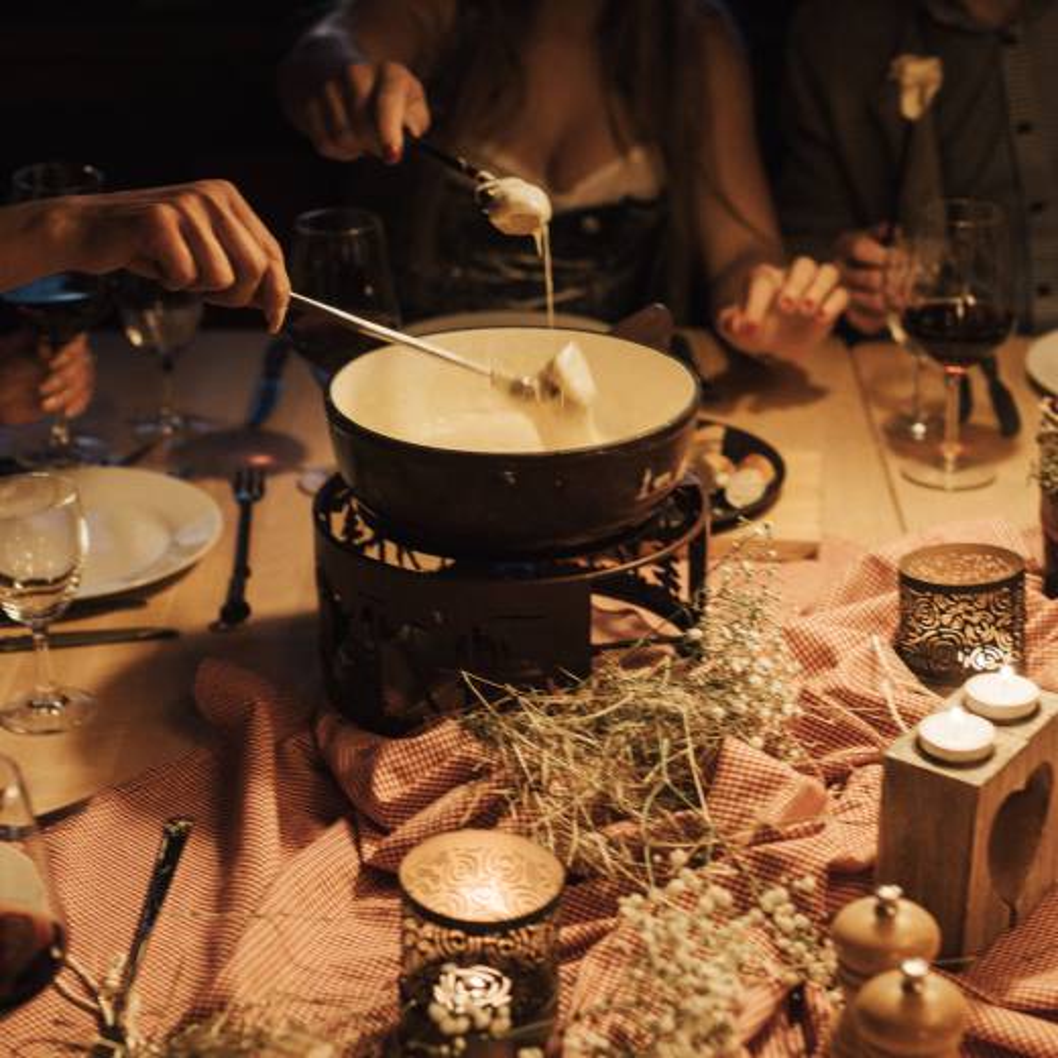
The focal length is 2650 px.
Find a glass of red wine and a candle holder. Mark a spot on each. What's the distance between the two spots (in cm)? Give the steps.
Glass of red wine: at (957, 318), depth ≈ 193.4 cm
Candle holder: at (479, 945), depth ≈ 131.3 cm
Offset across the image ≈ 49.4 cm
Depth offset = 193.4 - 131.3 = 62.1 cm
Straight-line distance = √(offset across the image² + depth offset²) = √(49.4² + 62.1²) = 79.4 cm
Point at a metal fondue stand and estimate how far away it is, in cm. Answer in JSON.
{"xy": [485, 607], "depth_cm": 151.5}
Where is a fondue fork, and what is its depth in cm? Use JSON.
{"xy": [420, 344], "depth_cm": 161.2}
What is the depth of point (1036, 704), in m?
1.402
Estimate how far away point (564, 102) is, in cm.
252.1
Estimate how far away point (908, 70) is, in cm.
219.5
